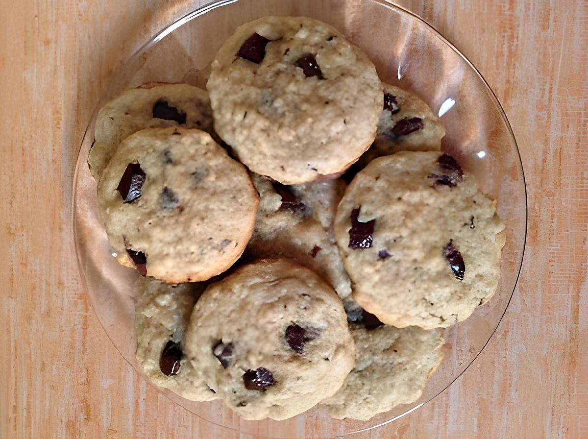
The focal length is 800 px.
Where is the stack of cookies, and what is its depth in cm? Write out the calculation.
Position in the image: (291, 229)
Edge pixels: (156, 85), (432, 373)
Span in the image = sqrt((432 - 156)^2 + (373 - 85)^2) = 399 px
Physical span: about 16.8 cm
Depth = focal length * physical span / span in the image = 800 * 16.8 / 399 = 33.7 cm
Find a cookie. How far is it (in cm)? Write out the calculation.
Position in the image: (419, 239)
Edge pixels: (385, 157), (453, 323)
Span in the image = sqrt((453 - 385)^2 + (323 - 157)^2) = 179 px
Physical span: about 7.5 cm
Depth = focal length * physical span / span in the image = 800 * 7.5 / 179 = 33.5 cm
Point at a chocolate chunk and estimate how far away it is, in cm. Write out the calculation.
Position in the image: (454, 259)
Edge pixels: (447, 242), (462, 280)
Span in the image = sqrt((462 - 447)^2 + (280 - 242)^2) = 41 px
Physical span: about 1.7 cm
Depth = focal length * physical span / span in the image = 800 * 1.7 / 41 = 33.2 cm
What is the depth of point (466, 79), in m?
0.36
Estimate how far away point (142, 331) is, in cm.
36.2
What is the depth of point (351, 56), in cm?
32.9
